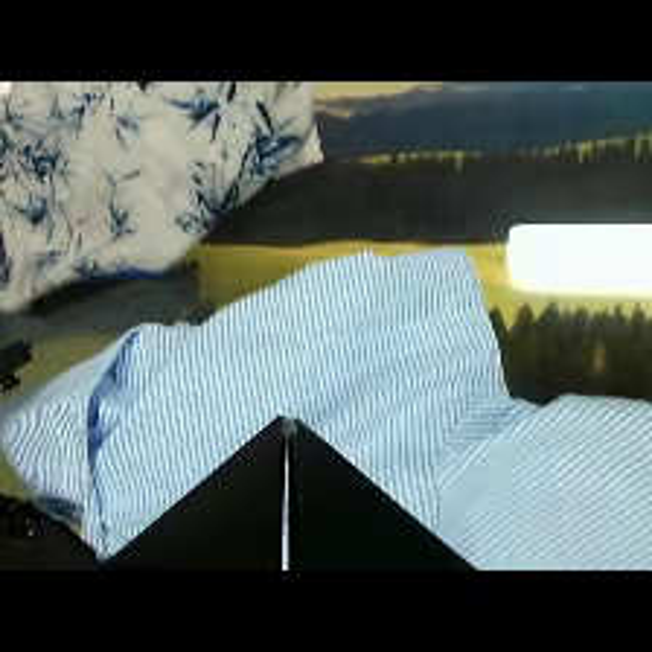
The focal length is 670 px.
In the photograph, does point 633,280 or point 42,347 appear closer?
point 633,280

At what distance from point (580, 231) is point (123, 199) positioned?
0.400 m

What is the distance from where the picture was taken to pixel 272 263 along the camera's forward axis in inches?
22.49

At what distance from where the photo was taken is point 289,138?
1.916 feet

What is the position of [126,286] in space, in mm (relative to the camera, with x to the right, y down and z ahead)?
(-147, -71, 628)

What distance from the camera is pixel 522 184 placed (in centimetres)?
50.3

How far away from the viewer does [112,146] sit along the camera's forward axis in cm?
63.5

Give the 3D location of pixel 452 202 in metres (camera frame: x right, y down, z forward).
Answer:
(0.133, -0.125, 0.522)

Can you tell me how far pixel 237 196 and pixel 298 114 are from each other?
8.9 centimetres

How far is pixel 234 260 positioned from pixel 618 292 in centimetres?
30.4

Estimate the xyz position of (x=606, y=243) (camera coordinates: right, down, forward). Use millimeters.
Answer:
(227, -83, 468)

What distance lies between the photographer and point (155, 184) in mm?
616

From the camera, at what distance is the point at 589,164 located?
487 mm

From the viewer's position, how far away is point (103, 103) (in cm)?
64.1

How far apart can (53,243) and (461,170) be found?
1.323 ft

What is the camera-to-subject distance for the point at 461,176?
20.64 inches

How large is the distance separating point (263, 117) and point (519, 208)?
233 mm

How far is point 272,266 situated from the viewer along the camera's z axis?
57.0 centimetres

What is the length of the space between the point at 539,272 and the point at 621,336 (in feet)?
0.234
